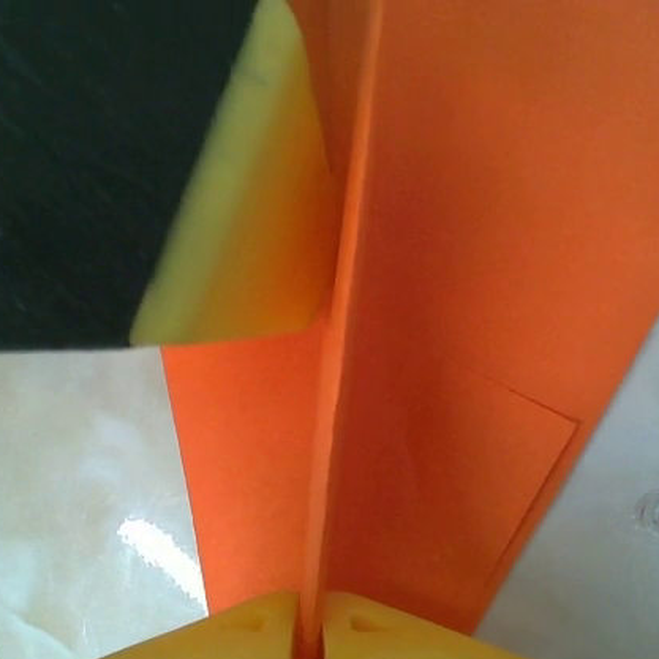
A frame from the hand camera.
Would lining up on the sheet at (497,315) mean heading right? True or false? true
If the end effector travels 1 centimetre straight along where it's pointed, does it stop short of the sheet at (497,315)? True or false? true
